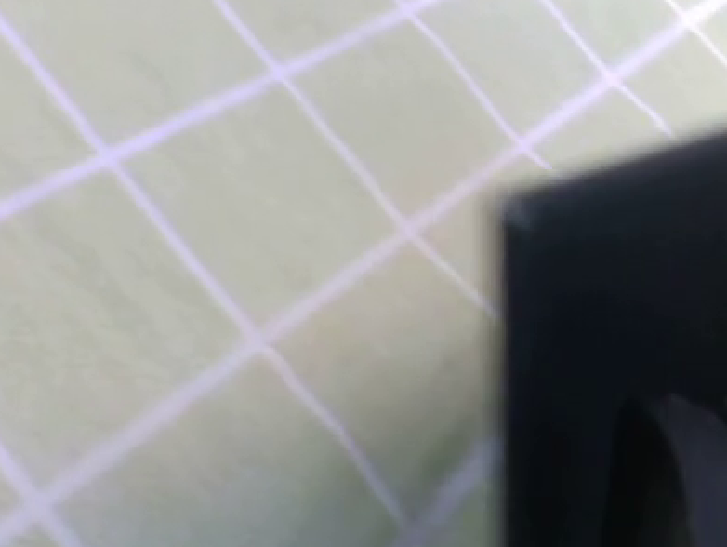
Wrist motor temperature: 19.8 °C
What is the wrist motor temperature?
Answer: It is 19.8 °C.
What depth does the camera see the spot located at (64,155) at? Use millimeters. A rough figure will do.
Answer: 179
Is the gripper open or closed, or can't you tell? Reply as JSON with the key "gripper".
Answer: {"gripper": "can't tell"}
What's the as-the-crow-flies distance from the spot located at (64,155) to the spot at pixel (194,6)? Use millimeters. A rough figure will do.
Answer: 50
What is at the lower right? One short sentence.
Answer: It is a blurry, dark object with a straight left edge, possibly part of the gripper.
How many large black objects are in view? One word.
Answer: One
